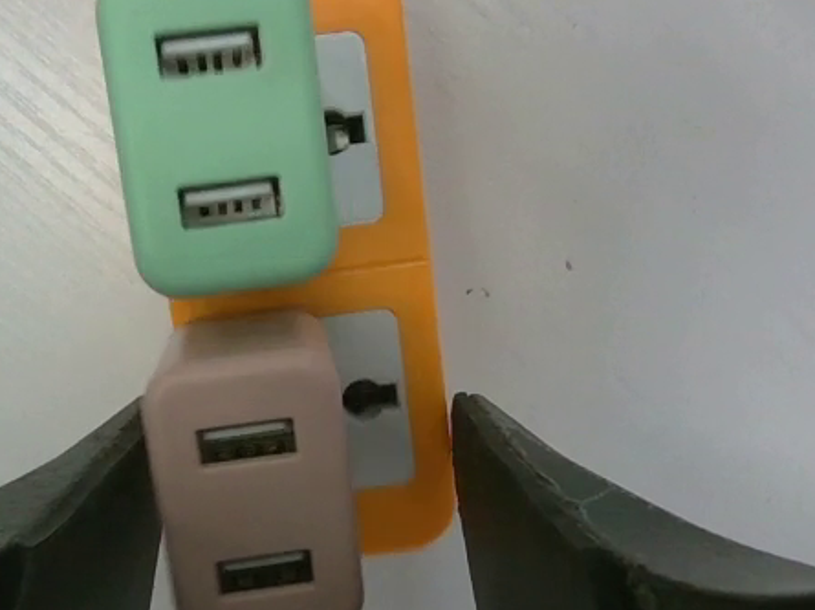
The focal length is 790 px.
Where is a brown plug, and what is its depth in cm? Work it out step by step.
Pixel: (253, 502)
Endpoints: (156, 494), (349, 468)
Size in pixels = sqrt((349 - 156)^2 + (494 - 468)^2) = 195 px
Physical size ≈ 2.6 cm
Depth = focal length * physical size / size in pixels = 790 * 2.6 / 195 = 10.5 cm
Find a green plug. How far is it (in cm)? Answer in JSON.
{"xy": [220, 134], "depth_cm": 10.2}
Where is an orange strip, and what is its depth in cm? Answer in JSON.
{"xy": [392, 101], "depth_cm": 14.2}
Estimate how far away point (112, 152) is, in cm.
17.8
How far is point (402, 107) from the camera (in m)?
0.142
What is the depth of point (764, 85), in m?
0.179
